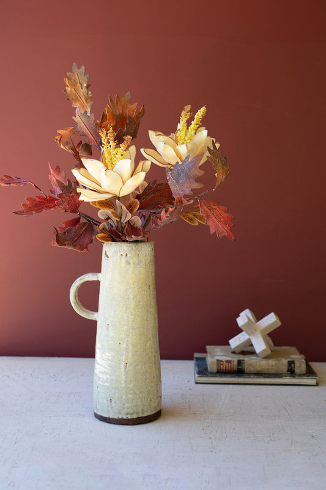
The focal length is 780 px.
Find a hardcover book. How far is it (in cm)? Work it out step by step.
Location: (246, 377)
Edges: (195, 372), (316, 380)
Size in pixels = √((316 − 195)² + (380 − 372)²) = 121 px
Real size ≈ 26.5 cm
Depth = focal length × real size ÷ size in pixels = 780 × 26.5 ÷ 121 = 170.8 cm
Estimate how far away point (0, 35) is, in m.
1.924
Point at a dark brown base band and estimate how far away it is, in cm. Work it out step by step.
Location: (129, 420)
Edges: (96, 418), (158, 418)
Size in pixels = 158 − 96 = 62 px
Real size ≈ 11.5 cm
Depth = focal length × real size ÷ size in pixels = 780 × 11.5 ÷ 62 = 144.7 cm
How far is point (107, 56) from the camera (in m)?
1.913
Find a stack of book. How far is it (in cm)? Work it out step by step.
Location: (252, 366)
Edges: (195, 364), (316, 373)
Size in pixels = √((316 − 195)² + (373 − 364)²) = 121 px
Real size ≈ 26.9 cm
Depth = focal length × real size ÷ size in pixels = 780 × 26.9 ÷ 121 = 173.4 cm
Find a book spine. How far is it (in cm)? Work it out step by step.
Location: (257, 366)
Edges: (208, 365), (305, 367)
Size in pixels = √((305 − 208)² + (367 − 365)²) = 97 px
Real size ≈ 21.4 cm
Depth = focal length × real size ÷ size in pixels = 780 × 21.4 ÷ 97 = 172.1 cm
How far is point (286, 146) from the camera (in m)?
1.902
